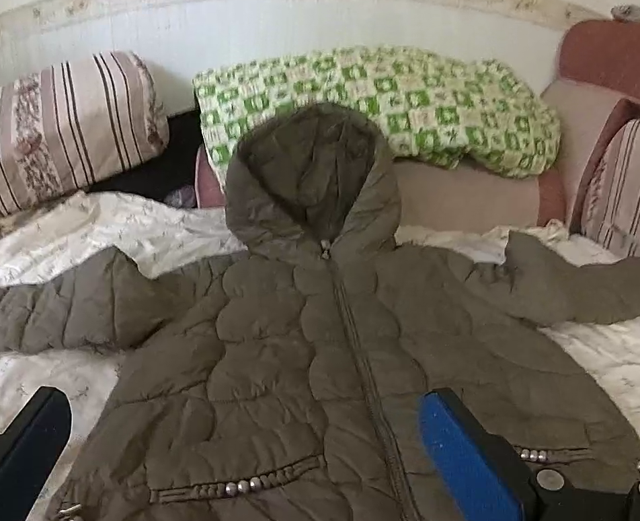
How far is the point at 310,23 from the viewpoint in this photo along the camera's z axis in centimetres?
90.7

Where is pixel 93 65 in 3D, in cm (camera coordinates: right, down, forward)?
(-48.2, -44.2, 74.5)

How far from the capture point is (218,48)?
909mm

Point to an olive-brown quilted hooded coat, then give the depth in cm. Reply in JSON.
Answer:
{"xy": [316, 359], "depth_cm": 42.8}

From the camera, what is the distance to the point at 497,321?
1.620 ft

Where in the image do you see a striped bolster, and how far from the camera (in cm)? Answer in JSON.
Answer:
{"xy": [7, 143], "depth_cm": 60.7}

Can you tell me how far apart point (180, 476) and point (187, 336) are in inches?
7.26

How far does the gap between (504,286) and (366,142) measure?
12.17 inches

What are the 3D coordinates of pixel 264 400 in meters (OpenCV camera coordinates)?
(-0.048, 0.128, 0.363)

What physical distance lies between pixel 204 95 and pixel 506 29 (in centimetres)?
84.5

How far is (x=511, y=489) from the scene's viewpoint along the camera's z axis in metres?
0.067

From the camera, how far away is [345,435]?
1.080 ft

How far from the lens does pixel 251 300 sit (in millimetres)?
520

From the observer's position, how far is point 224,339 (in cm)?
44.1

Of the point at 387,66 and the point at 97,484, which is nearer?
the point at 97,484

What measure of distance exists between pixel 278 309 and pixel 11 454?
0.444 m

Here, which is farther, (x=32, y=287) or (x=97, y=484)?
(x=32, y=287)

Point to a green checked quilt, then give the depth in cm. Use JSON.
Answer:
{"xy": [384, 103], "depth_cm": 69.2}

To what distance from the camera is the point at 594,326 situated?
0.531 metres

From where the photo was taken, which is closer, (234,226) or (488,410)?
(488,410)
